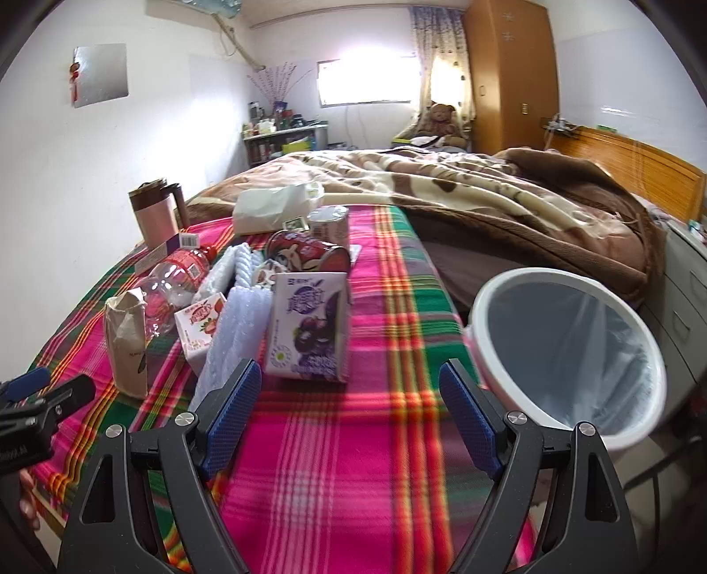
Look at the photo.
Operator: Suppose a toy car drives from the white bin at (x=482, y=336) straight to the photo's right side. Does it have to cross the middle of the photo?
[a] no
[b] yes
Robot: a
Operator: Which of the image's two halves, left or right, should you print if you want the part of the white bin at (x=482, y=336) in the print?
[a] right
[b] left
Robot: a
